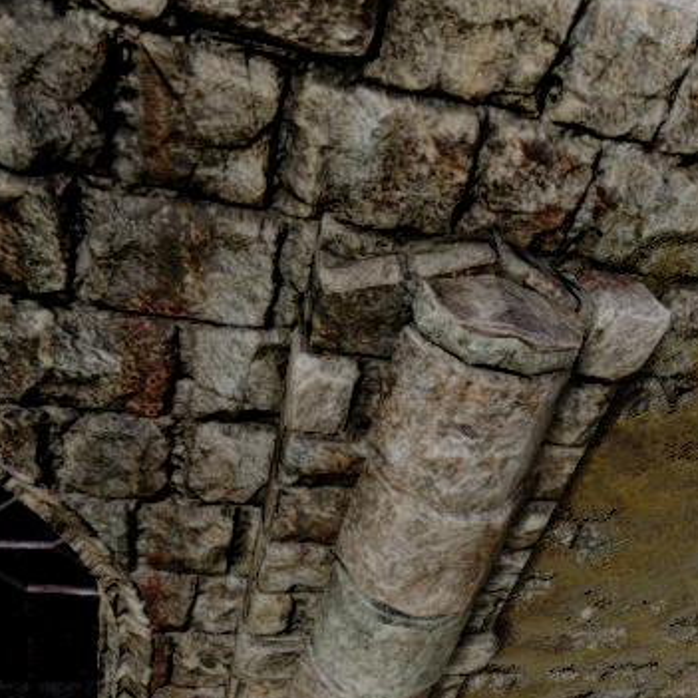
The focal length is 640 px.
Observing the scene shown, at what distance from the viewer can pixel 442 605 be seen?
2.63 metres

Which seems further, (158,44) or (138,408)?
(138,408)

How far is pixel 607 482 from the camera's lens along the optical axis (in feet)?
10.3

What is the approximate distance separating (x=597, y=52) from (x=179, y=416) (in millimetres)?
2014

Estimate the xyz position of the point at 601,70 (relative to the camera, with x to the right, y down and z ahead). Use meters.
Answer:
(0.83, -0.92, 2.00)

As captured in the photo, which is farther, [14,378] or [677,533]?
[677,533]

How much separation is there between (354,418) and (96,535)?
1345 millimetres

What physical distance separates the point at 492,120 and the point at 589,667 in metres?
3.74

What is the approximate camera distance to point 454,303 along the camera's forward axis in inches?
80.4

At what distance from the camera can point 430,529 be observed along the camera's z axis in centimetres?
240

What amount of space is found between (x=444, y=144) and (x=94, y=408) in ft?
5.40

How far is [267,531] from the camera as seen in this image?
2757 mm

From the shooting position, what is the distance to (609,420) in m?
2.93

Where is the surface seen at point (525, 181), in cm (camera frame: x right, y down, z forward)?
(63, -59, 219)

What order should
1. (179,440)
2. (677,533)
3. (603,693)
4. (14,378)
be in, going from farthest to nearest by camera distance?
(603,693) > (677,533) > (179,440) > (14,378)

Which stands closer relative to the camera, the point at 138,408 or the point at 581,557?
the point at 138,408

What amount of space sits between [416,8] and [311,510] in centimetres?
190

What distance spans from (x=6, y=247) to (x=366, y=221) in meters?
1.17

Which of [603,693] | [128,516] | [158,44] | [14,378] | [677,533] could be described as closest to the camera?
[158,44]

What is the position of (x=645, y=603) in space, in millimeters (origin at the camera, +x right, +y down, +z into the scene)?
(1849, 1575, 3880)

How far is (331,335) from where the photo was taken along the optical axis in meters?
2.20

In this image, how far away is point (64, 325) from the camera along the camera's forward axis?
7.60 feet

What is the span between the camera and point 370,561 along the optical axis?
2573mm
